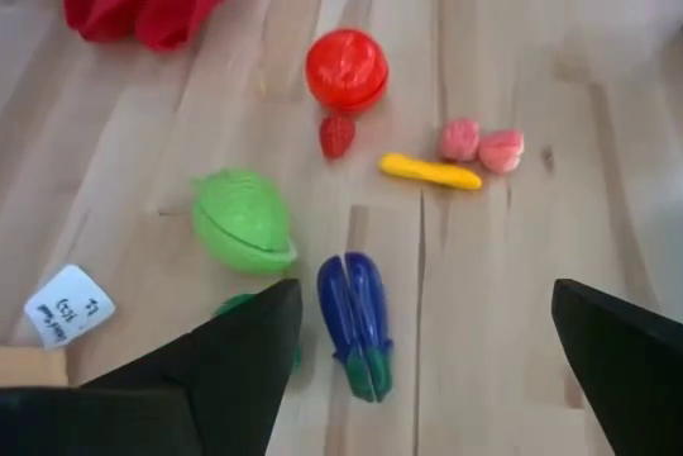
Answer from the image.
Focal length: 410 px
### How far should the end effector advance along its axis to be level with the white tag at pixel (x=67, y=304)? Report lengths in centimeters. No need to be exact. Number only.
10

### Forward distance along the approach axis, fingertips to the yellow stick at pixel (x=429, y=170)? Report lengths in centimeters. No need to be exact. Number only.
16

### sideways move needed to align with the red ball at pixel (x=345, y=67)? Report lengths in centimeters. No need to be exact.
4 left

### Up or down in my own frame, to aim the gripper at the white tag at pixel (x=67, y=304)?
down

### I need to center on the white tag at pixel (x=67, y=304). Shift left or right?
left

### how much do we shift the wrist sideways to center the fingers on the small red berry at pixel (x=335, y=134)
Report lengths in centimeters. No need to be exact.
5 left

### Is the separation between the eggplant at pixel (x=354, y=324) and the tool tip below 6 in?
yes

